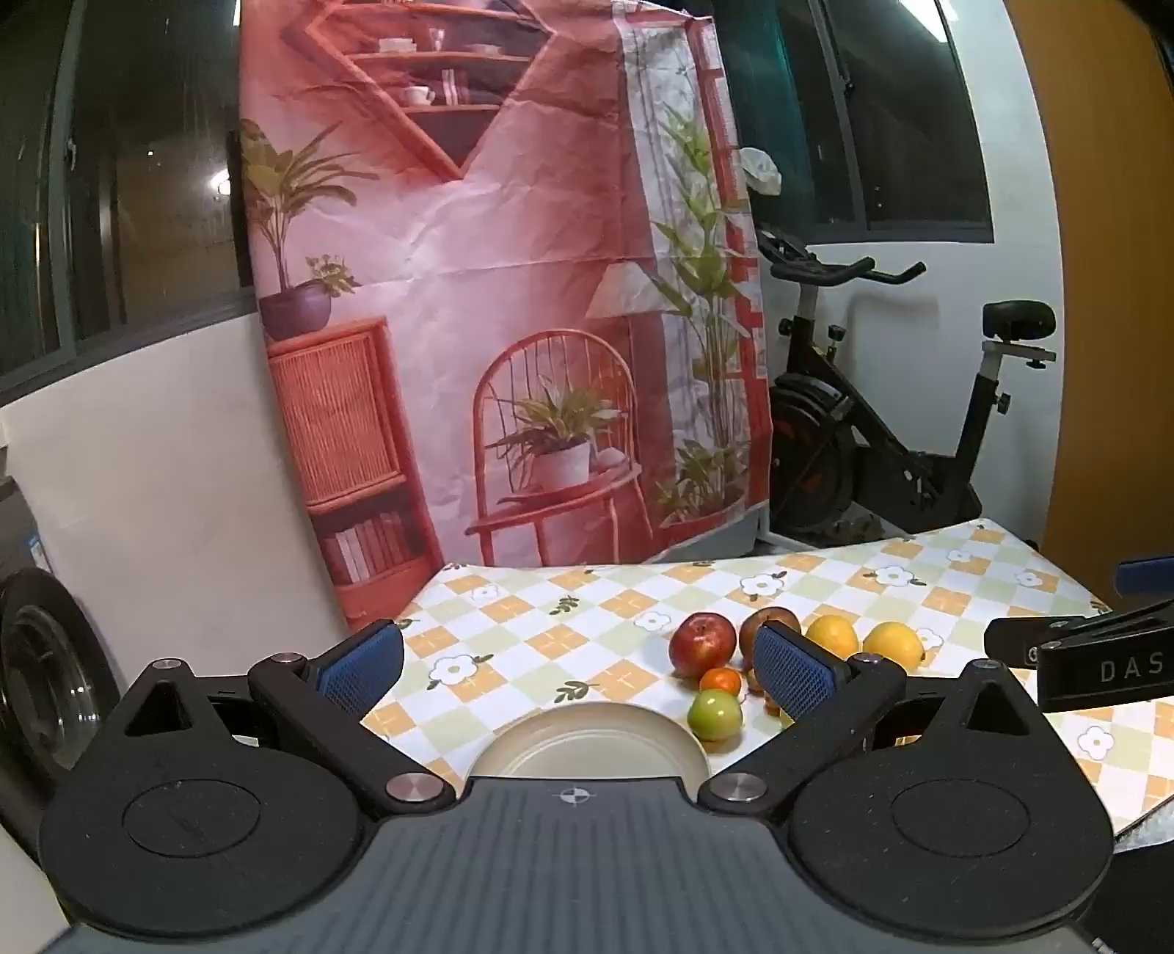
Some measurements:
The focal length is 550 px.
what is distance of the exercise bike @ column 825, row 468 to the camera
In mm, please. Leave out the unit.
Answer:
1522
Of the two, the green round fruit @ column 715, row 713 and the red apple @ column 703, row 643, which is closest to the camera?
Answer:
green round fruit
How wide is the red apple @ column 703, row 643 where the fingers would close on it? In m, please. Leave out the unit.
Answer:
0.069
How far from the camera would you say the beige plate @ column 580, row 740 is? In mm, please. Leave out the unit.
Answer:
459
